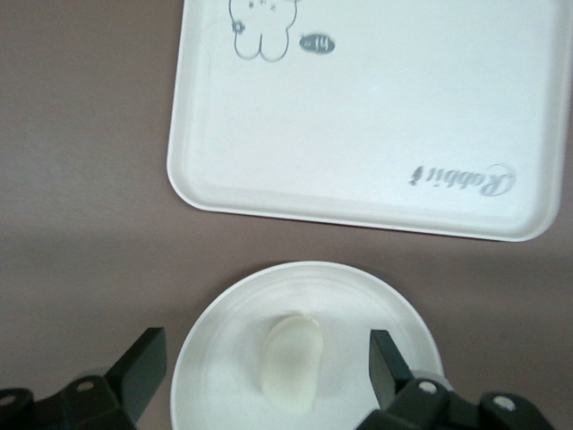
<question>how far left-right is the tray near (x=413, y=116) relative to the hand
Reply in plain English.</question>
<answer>The TCP must translate sideways to align with the tray near (x=413, y=116), by 10.8 centimeters right.</answer>
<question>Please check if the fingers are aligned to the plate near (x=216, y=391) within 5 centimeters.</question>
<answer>No.</answer>
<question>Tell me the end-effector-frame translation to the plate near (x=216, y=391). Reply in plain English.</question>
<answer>In the end effector's own frame, reaching the plate near (x=216, y=391) takes a move of 4.5 centimeters left, 7.5 centimeters down and 8.8 centimeters forward.</answer>
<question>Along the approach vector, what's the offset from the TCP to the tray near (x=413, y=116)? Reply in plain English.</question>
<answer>Depth-wise, along the approach, the tray near (x=413, y=116) lies in front of the fingers by 12.0 centimeters.</answer>
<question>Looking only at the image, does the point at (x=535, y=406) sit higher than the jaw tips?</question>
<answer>No.</answer>
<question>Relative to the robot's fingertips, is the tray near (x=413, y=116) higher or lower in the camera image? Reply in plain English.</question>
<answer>The tray near (x=413, y=116) is higher in the camera image.</answer>
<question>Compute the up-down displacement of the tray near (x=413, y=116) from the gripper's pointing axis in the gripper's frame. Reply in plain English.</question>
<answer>From the hand camera's perspective, the tray near (x=413, y=116) is offset from the gripper centerline by 13.3 centimeters up.</answer>
